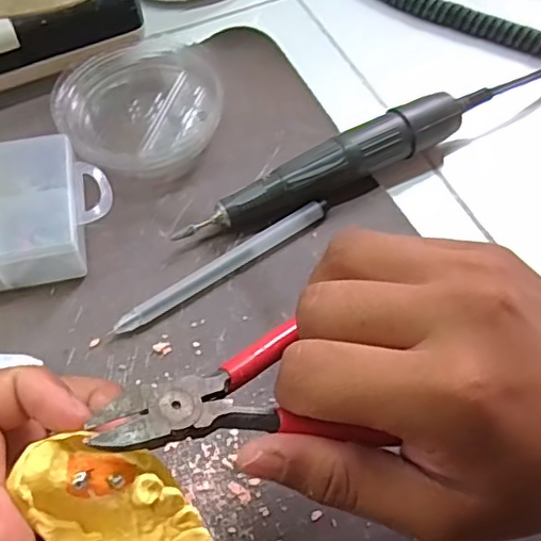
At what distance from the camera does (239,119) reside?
14.11 inches

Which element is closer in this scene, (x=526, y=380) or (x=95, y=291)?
(x=526, y=380)

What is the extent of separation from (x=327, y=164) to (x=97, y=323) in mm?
142

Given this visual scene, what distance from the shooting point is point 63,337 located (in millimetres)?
289

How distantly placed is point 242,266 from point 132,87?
12.7 centimetres

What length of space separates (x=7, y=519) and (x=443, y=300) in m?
0.13

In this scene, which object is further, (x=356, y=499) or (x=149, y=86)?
(x=149, y=86)

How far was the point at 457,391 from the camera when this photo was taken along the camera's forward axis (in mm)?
160

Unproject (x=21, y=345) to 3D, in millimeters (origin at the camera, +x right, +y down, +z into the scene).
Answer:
(-119, 36, 285)

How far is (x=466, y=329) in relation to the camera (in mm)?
169

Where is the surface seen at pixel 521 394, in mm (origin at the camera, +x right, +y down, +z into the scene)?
(68, 34, 167)

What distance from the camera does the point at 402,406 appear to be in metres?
0.17

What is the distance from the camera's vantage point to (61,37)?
0.34 m

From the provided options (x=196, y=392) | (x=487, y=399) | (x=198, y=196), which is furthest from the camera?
(x=198, y=196)

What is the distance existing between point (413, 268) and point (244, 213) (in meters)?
0.13

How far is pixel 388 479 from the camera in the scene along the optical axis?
0.593 feet

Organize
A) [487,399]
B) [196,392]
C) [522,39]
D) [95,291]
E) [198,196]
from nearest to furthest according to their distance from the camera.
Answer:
[487,399], [196,392], [95,291], [198,196], [522,39]

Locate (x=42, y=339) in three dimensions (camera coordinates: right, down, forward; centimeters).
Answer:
(-11.0, 3.3, 28.8)

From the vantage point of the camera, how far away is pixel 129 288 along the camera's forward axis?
303 millimetres

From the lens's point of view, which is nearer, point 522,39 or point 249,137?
point 249,137

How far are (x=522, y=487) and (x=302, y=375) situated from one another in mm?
70

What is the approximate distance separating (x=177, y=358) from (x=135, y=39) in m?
0.20

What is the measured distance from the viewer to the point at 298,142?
1.154 ft
